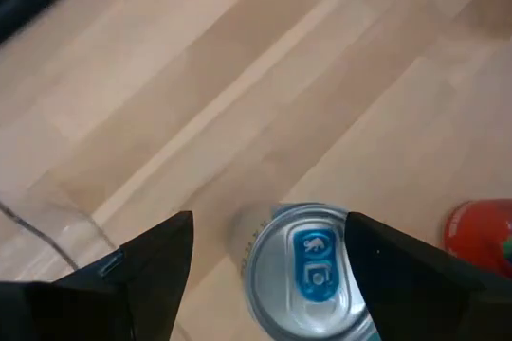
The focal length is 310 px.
Q1. The red can: how far in front of the fingers, along the direction the hand points (inches)?
A1. 3.6

Q2. lateral delta fingertips to the red can
Answer in inches.
A2. right by 6.6

